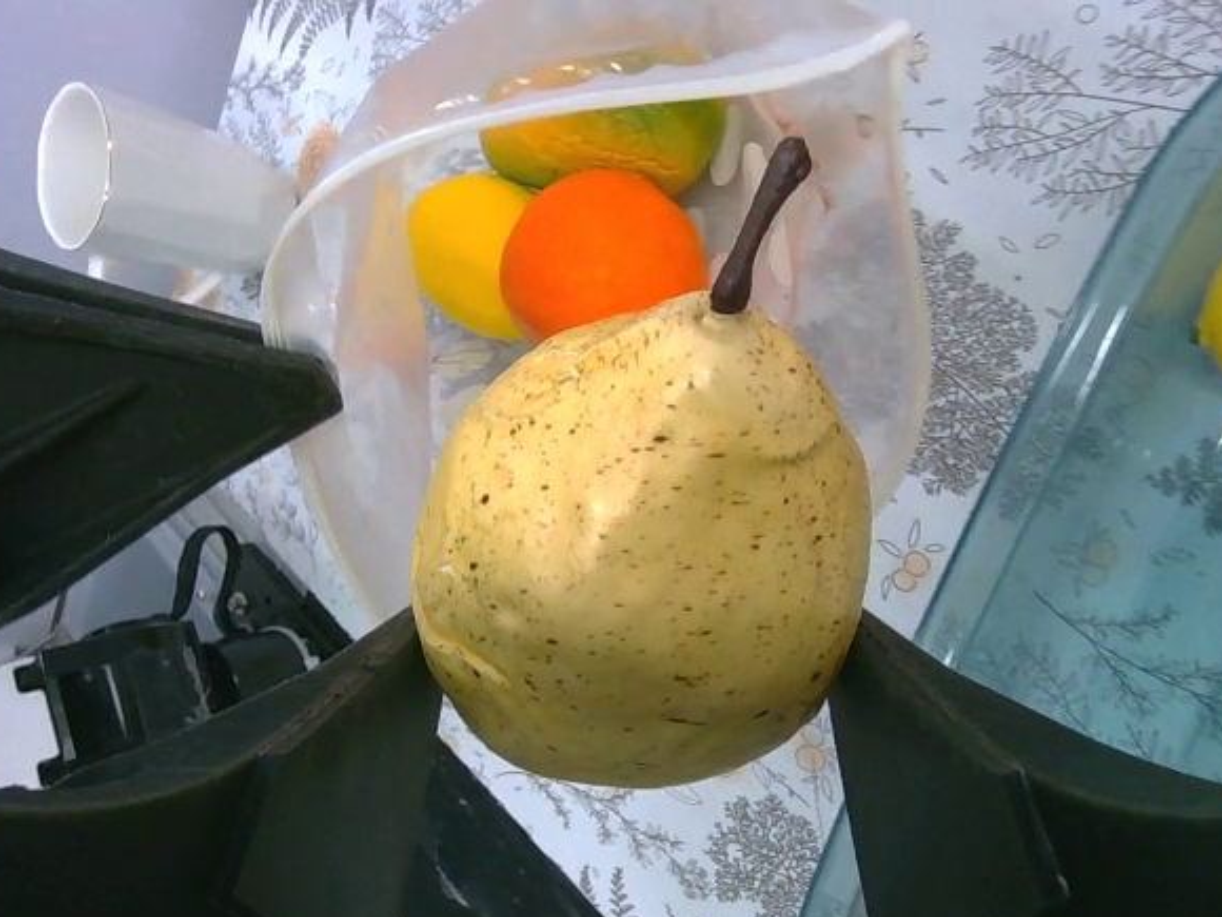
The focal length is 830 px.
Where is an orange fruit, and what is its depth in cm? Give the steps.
Position in the image: (599, 247)
Edges: (501, 275), (688, 217)
Apparent size = sqrt((688 - 501)^2 + (275 - 217)^2) = 196 px
Real size ≈ 7.0 cm
Distance = focal length * real size / apparent size = 830 * 7.0 / 196 = 29.6 cm
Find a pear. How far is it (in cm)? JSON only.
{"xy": [641, 559], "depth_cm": 10.2}
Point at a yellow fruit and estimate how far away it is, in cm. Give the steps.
Position in the image: (460, 222)
Edges: (461, 325), (470, 175)
Apparent size = sqrt((470 - 461)^2 + (325 - 175)^2) = 150 px
Real size ≈ 6.2 cm
Distance = focal length * real size / apparent size = 830 * 6.2 / 150 = 34.3 cm
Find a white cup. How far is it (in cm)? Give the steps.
Position in the image: (142, 184)
Edges: (132, 260), (185, 120)
Apparent size = sqrt((185 - 132)^2 + (260 - 120)^2) = 150 px
Real size ≈ 8.1 cm
Distance = focal length * real size / apparent size = 830 * 8.1 / 150 = 44.8 cm
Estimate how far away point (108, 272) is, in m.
0.443
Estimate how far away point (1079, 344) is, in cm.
20.7
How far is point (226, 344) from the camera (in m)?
0.155
